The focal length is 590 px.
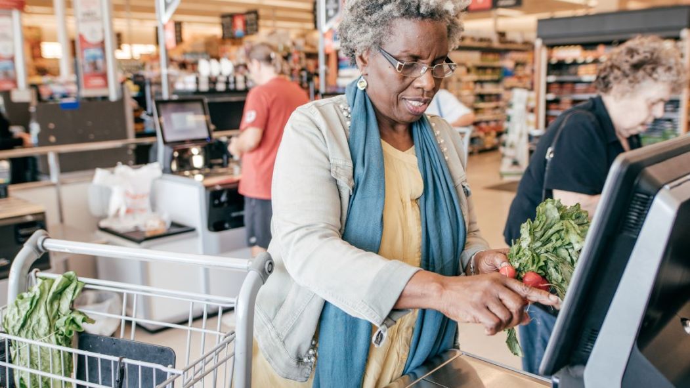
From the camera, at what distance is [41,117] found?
413 centimetres

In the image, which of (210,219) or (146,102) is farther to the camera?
(146,102)

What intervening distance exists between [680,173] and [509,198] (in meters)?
7.56

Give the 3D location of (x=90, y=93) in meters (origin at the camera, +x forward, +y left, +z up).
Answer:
(6.11, 2.65, 1.05)

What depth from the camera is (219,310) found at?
1217 mm

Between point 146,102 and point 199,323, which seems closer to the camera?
point 199,323

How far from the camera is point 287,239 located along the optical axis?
3.69 feet

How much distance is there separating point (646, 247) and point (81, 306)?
10.2 ft

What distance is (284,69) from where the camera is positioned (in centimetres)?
379

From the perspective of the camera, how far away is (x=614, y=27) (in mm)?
8031

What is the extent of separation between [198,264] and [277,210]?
229 millimetres

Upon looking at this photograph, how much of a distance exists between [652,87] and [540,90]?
7157 millimetres

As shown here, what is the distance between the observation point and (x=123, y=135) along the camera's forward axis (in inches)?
180

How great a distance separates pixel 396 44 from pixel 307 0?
15.8 meters

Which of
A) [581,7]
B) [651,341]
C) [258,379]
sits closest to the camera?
[651,341]

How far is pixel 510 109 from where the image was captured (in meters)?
10.2

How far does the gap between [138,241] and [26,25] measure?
17369 mm

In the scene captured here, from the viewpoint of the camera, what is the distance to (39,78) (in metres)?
15.4

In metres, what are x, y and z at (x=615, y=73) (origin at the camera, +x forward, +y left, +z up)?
(2.17, -1.00, 0.44)

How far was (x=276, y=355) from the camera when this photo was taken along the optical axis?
1.29 meters

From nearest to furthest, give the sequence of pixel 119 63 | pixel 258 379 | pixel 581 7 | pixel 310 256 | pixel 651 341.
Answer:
pixel 651 341, pixel 310 256, pixel 258 379, pixel 119 63, pixel 581 7

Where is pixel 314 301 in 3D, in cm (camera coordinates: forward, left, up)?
(122, 6, -22)

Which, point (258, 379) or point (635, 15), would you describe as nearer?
point (258, 379)
